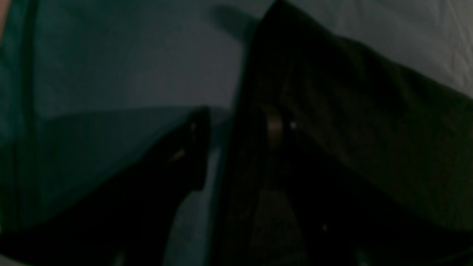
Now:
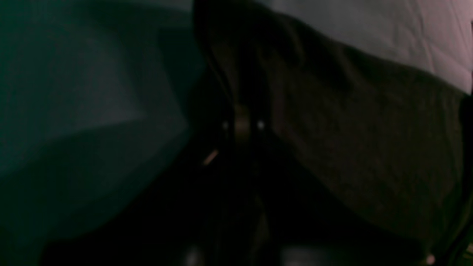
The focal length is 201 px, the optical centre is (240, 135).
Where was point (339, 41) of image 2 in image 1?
[396, 64]
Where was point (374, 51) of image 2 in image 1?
[432, 75]
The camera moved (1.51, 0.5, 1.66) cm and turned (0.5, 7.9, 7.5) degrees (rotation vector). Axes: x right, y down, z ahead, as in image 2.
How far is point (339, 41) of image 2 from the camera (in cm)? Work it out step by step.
Match in image 1: (396, 64)
Lens distortion: small
Corrected for the turn = (396, 64) rotated by (-0.5, -7.9, -7.5) degrees = (346, 56)
Disparity in y = 56 − 41 = 15 px
Pixels from centre = 56 − 135 = -79 px
Depth = (focal length × move down − pixels from centre × move ahead) ÷ disparity = (201 × 0.5 − (-79) × 1.66) ÷ 15 = (100.5 − (-131.14)) ÷ 15 = 231.64 ÷ 15 = 15.4 cm
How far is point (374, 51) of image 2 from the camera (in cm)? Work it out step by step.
Match in image 1: (432, 75)
Lens distortion: small
Corrected for the turn = (432, 75) rotated by (-0.5, -7.9, -7.5) degrees = (377, 63)
Disparity in y = 63 − 51 = 12 px
Pixels from centre = 63 − 135 = -72 px
Depth = (focal length × move down − pixels from centre × move ahead) ÷ disparity = (201 × 0.5 − (-72) × 1.66) ÷ 12 = (100.5 − (-119.52)) ÷ 12 = 220.02 ÷ 12 = 18.3 cm
